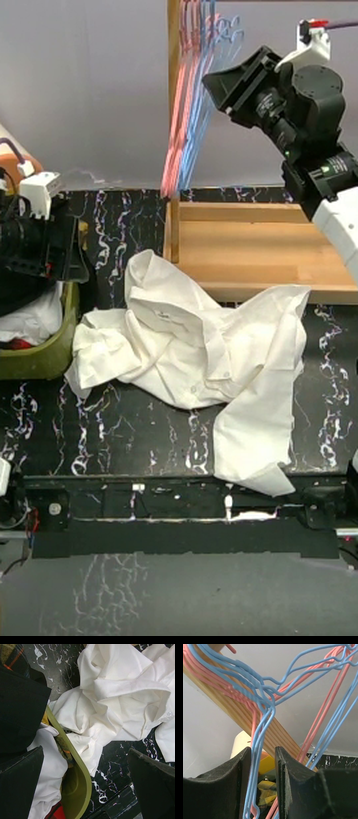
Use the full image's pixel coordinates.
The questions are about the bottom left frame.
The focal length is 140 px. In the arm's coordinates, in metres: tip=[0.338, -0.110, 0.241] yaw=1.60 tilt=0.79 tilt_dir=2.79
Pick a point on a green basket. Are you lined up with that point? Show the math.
Green basket: pixel (81, 782)
Where the gripper would land if lowered straight down: (71, 740)
Offset right in the image ≈ 0.022 m
Offset up in the image ≈ -0.079 m
Image right, in the arm's axes = (cos(yaw), sin(yaw)) = (cos(1.60), sin(1.60)) = (-0.029, 1.000)
Image up, in the arm's axes = (-sin(yaw), cos(yaw)) = (-1.000, -0.029)
Move = offset right · image right + offset up · image up = 0.022 · (-0.029, 1.000) + (-0.079) · (-1.000, -0.029) = (0.078, 0.024) m
Goal = tip + move = (0.338, -0.110) + (0.078, 0.024) = (0.416, -0.086) m
Distance to move = √(0.078² + 0.024²) = 0.082 m
Lined up (within 0.02 m)? 0.082 ≥ 0.02, so no
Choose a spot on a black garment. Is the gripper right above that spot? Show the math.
Black garment: pixel (5, 709)
Where the gripper would land if lowered straight down: (71, 740)
Offset right in the image ≈ -0.078 m
Offset up in the image ≈ 0.042 m
Image right, in the arm's axes = (cos(yaw), sin(yaw)) = (cos(1.60), sin(1.60)) = (-0.029, 1.000)
Image up, in the arm's axes = (-sin(yaw), cos(yaw)) = (-1.000, -0.029)
Move = offset right · image right + offset up · image up = -0.078 · (-0.029, 1.000) + 0.042 · (-1.000, -0.029) = (-0.040, -0.079) m
Goal = tip + move = (0.338, -0.110) + (-0.040, -0.079) = (0.298, -0.189) m
Distance to move = √((-0.040)² + (-0.079)²) = 0.089 m
Lined up (within 0.02 m)? 0.089 ≥ 0.02, so no
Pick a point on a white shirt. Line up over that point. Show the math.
White shirt: pixel (125, 698)
Where the gripper would land if lowered straight down: (71, 740)
Offset right in the image ≈ 0.178 m
Offset up in the image ≈ 0.072 m
Image right, in the arm's axes = (cos(yaw), sin(yaw)) = (cos(1.60), sin(1.60)) = (-0.029, 1.000)
Image up, in the arm's axes = (-sin(yaw), cos(yaw)) = (-1.000, -0.029)
Move = offset right · image right + offset up · image up = 0.178 · (-0.029, 1.000) + 0.072 · (-1.000, -0.029) = (-0.077, 0.176) m
Goal = tip + move = (0.338, -0.110) + (-0.077, 0.176) = (0.261, 0.066) m
Distance to move = √((-0.077)² + 0.176²) = 0.192 m
Lined up before the move (within 0.02 m)? 0.192 ≥ 0.02, so no
